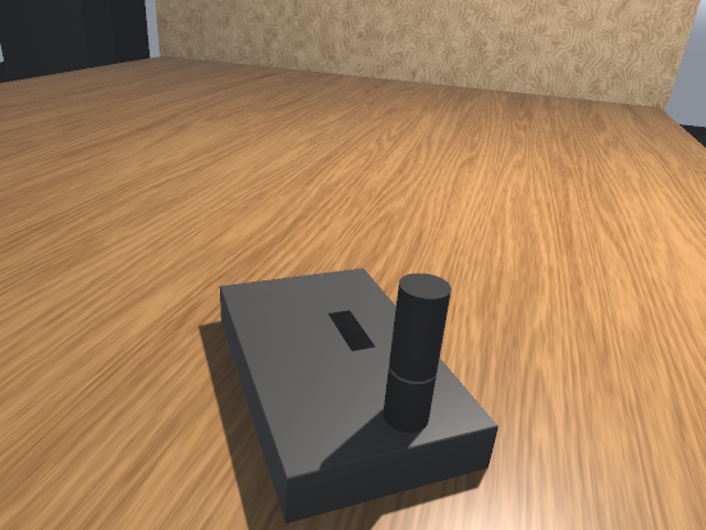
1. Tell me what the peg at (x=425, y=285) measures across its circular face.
Approximately 0.8 inches
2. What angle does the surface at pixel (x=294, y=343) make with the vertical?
Approximately 90°
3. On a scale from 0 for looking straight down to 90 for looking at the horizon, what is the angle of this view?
Approximately 63°
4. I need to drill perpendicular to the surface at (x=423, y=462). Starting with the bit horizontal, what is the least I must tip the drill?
Approximately 0°
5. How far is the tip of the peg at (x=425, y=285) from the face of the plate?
Approximately 2.5 inches
